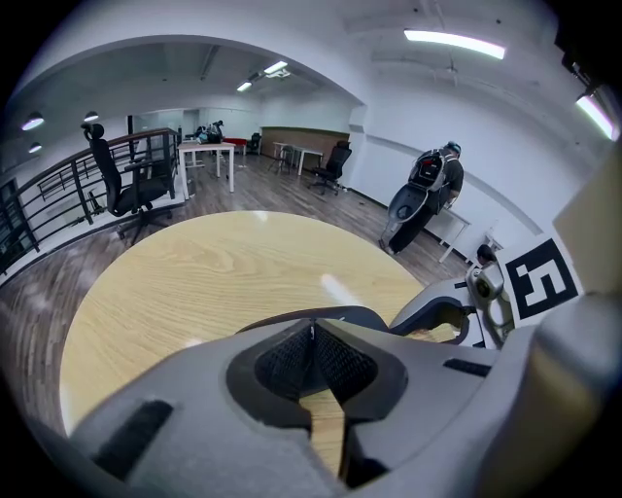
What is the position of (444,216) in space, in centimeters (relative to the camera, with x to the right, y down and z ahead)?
(269.1, -60.7, 233.0)

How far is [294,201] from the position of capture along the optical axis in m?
2.344

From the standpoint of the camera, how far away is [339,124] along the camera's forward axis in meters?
3.156

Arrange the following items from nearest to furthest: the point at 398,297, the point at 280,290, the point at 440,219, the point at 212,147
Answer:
1. the point at 280,290
2. the point at 398,297
3. the point at 212,147
4. the point at 440,219

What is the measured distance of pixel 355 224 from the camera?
2.163 metres

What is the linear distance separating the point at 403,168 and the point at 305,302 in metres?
3.530

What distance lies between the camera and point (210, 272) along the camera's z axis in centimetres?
18.2

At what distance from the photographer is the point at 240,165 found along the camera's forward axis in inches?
147.98

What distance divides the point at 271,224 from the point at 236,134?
674.4cm

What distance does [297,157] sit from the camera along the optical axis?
442.2 cm

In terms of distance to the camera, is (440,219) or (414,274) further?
(440,219)

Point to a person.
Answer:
[432,197]

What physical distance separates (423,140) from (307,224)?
11.285 ft

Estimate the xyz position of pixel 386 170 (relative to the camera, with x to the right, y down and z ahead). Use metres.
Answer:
(1.668, -1.686, 2.846)

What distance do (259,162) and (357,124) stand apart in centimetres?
330.6

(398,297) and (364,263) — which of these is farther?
(364,263)

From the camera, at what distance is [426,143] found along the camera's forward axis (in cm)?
205.2

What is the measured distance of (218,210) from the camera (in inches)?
65.08
